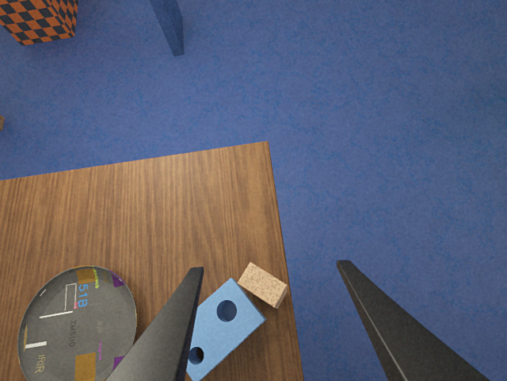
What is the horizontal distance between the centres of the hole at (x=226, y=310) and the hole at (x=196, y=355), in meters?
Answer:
0.073
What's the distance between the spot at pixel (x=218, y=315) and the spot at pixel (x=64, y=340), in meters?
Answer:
0.262
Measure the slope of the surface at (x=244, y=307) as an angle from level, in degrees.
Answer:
0
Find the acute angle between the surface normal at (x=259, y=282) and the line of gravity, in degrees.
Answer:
0
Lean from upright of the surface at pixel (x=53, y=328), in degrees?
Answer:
90
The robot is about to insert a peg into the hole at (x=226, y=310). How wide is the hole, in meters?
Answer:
0.030
